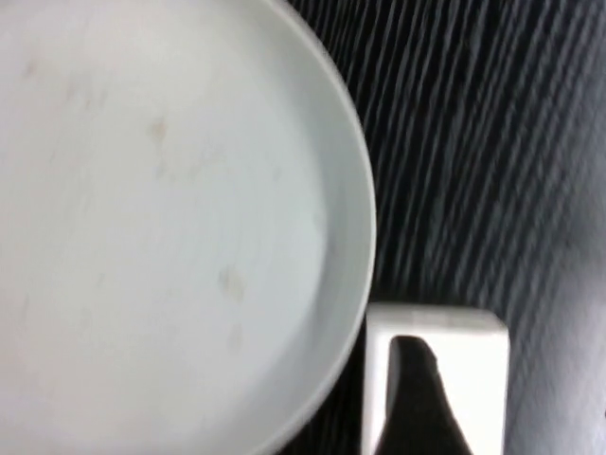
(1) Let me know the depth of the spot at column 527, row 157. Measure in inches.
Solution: 8.3 in.
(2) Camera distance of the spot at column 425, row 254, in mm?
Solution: 217 mm.
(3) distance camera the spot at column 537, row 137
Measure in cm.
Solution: 21.0 cm.
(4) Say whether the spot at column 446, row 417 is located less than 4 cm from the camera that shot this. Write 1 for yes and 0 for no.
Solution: 0
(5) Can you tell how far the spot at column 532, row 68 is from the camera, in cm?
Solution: 20.8 cm.
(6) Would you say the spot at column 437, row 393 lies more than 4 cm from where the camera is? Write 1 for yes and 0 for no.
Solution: 1
